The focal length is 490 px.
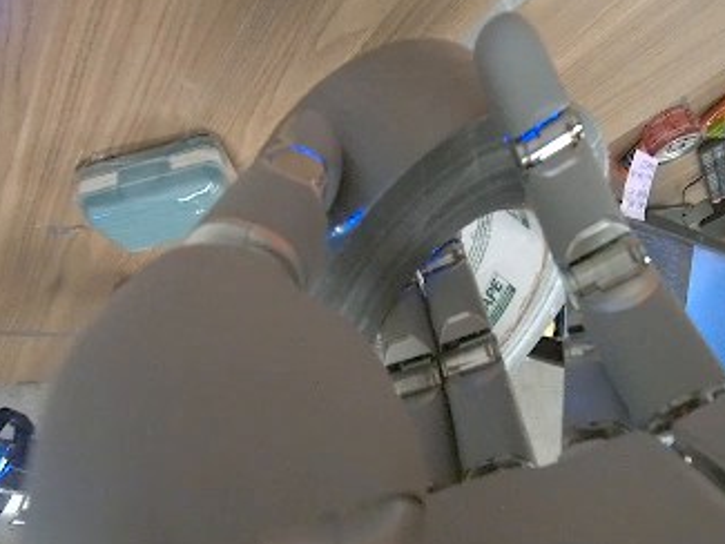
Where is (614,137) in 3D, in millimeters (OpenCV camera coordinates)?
(274, -131, 548)

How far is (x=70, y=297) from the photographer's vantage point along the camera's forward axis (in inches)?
16.74

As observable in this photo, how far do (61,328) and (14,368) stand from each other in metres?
0.073

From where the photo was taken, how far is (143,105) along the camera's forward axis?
1.053 ft

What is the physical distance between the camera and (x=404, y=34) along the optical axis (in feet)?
1.159

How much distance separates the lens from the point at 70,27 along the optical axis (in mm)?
275

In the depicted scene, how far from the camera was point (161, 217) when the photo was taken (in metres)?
0.350

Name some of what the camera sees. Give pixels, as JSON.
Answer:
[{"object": "tape", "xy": [496, 273]}]

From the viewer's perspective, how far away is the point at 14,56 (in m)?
0.276

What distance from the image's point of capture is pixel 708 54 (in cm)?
49.6

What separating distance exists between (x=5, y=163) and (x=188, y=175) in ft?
0.338

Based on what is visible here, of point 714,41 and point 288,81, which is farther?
point 714,41

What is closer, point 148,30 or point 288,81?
point 148,30

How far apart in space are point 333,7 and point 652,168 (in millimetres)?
466

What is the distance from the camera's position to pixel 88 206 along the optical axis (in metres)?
0.332

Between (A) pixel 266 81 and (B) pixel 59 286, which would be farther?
(B) pixel 59 286

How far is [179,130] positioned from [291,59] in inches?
3.33

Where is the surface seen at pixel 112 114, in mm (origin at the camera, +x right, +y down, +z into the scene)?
(-150, -84, 319)
